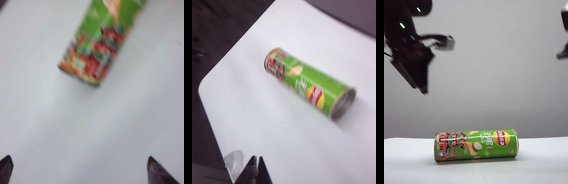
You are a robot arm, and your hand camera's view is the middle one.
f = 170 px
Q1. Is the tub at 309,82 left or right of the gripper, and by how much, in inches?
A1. 2.9 to the right

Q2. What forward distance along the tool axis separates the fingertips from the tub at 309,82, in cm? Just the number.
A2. 23.0

